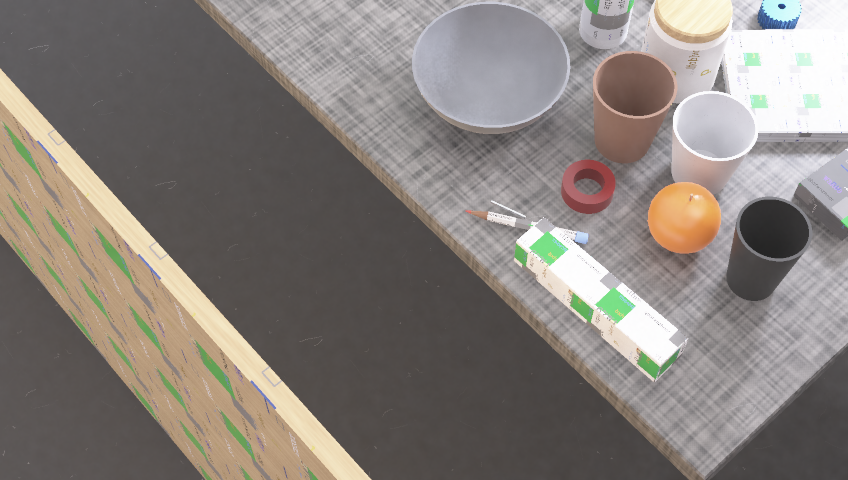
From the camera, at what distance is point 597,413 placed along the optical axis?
1855 mm

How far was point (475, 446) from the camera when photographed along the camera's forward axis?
1831mm

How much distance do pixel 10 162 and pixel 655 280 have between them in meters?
0.701

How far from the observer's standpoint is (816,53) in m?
1.399

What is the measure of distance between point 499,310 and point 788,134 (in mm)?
683

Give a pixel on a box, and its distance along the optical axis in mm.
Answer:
(600, 299), 1222 mm

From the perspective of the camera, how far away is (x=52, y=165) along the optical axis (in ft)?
3.876

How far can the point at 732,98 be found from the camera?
1.286 meters

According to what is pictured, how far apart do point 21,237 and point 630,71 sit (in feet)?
3.011

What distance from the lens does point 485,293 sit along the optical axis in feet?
6.410

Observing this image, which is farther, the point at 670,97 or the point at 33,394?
the point at 33,394

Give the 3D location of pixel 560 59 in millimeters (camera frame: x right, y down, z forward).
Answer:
(144, -191, 1361)

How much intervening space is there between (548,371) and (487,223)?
0.624 metres

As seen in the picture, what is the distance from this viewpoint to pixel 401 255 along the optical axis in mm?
1987

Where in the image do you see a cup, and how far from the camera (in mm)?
(768, 237), 1255 mm

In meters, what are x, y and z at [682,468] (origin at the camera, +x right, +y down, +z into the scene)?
(0.241, 0.213, 1.201)

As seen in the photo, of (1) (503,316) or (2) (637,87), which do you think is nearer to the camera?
(2) (637,87)

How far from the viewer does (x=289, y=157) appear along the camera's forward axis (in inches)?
81.86

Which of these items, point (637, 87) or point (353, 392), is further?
point (353, 392)
